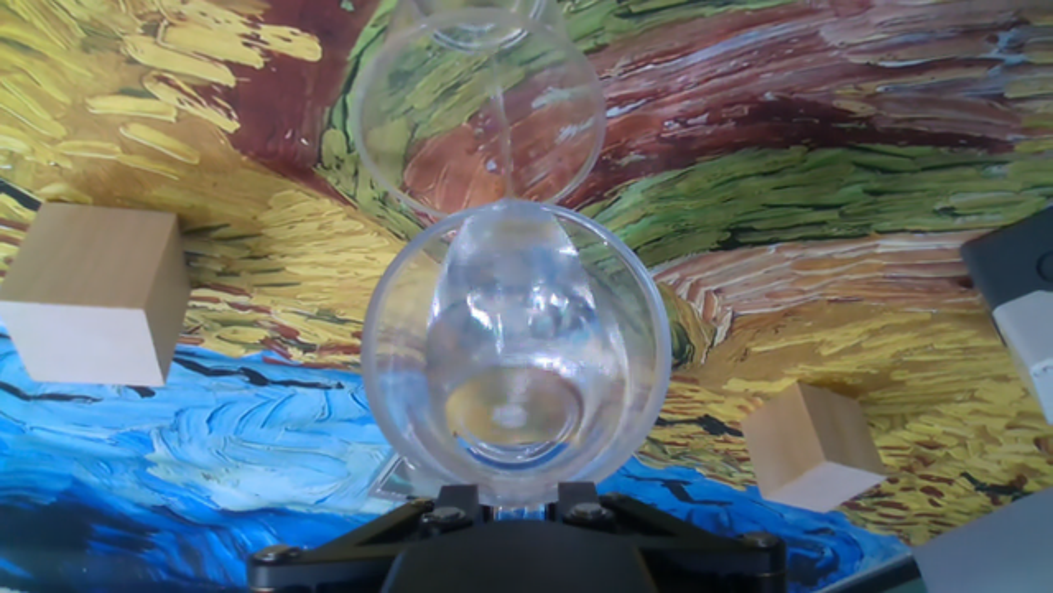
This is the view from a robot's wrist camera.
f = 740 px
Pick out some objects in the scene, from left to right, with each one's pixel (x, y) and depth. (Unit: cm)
- wooden cube block: [91, 294]; 31.8 cm
- wooden cube block: [810, 447]; 48.1 cm

